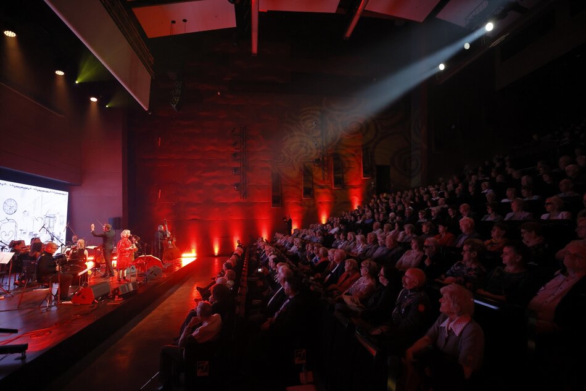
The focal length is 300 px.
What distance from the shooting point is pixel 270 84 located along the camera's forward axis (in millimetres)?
12461

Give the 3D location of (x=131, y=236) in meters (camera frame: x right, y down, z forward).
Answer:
(-4.19, 1.07, 7.85)

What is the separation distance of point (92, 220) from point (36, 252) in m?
4.30

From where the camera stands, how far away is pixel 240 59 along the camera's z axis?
12.2 m

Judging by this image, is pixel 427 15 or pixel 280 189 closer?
pixel 427 15

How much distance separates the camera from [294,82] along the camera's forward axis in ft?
41.2

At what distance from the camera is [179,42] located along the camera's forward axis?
36.6 ft

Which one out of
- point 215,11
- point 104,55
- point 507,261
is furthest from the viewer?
point 215,11

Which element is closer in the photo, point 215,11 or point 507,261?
point 507,261

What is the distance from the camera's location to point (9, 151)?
6488 millimetres

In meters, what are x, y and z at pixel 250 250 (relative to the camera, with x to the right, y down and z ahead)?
(-1.41, 1.81, 9.94)

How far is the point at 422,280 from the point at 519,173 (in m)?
4.84

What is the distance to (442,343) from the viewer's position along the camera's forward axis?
1.76 metres

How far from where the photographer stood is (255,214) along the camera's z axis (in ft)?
40.2

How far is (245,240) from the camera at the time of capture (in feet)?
39.8

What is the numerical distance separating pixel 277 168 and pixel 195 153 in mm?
3338

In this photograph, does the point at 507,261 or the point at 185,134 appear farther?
the point at 185,134

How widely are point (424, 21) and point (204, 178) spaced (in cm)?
1041

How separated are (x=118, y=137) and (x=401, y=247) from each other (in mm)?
10244

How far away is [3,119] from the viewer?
631cm

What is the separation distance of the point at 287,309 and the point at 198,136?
10678mm

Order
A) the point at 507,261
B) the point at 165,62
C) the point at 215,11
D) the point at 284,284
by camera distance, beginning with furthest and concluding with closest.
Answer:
1. the point at 165,62
2. the point at 215,11
3. the point at 284,284
4. the point at 507,261

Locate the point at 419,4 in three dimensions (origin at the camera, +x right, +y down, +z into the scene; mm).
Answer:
(3467, -5255, 8305)
